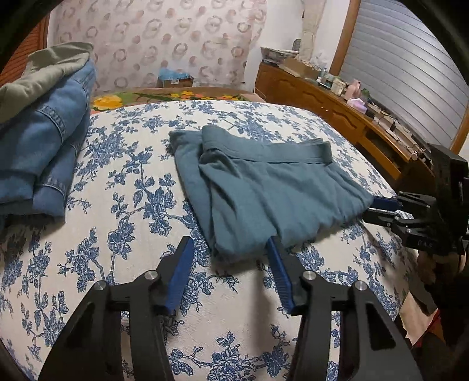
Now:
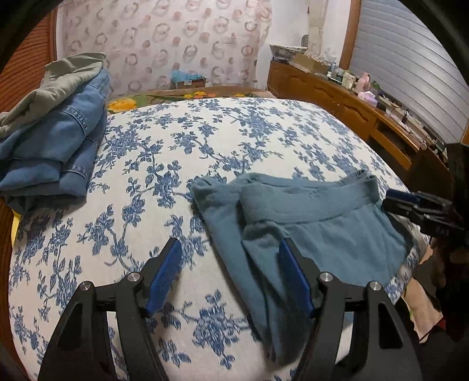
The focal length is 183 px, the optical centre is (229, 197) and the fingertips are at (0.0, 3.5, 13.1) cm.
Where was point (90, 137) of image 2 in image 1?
[69, 141]
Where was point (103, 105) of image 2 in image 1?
[85, 104]
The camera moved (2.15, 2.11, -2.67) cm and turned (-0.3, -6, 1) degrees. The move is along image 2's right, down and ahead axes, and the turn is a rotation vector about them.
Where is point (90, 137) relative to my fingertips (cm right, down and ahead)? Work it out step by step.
In image 1: (69, 141)
Lens distortion: too large to triangulate
Estimated depth: about 18.7 cm
Right of the camera: about -19.3 cm
Down from the camera: about -8.4 cm
From the fingertips = (right, down, depth) - fingertips = (-19.3, -8.4, 18.7) - (0.0, 3.5, 13.1) = (-19.3, -11.9, 5.6) cm
Would the fingertips close on that exact spot? no
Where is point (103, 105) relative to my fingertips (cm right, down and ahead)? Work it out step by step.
In image 1: (85, 104)
Lens distortion: too large to triangulate
Estimated depth: about 19.7 cm
Right of the camera: about -18.9 cm
Down from the camera: about -13.7 cm
From the fingertips = (right, down, depth) - fingertips = (-18.9, -13.7, 19.7) - (0.0, 3.5, 13.1) = (-18.9, -17.2, 6.6) cm
Would the fingertips close on that exact spot? no
